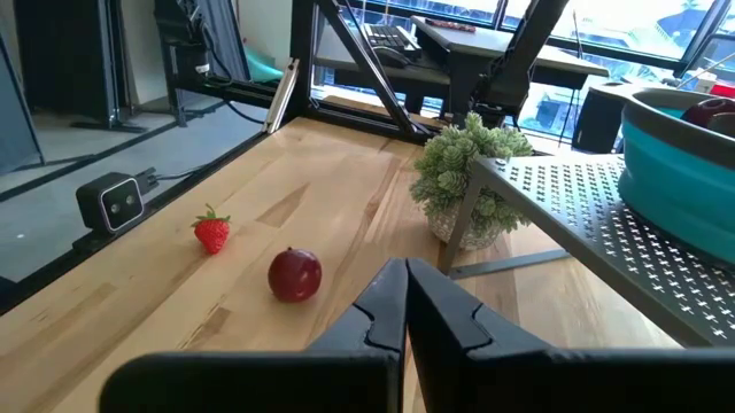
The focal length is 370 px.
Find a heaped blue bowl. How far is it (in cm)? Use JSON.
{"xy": [678, 178], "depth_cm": 22.4}
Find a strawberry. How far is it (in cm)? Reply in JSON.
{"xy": [210, 227], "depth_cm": 36.4}
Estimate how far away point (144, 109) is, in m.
2.772
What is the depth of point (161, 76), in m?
2.933
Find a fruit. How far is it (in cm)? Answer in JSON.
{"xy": [294, 273], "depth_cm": 31.7}
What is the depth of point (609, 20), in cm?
301.2
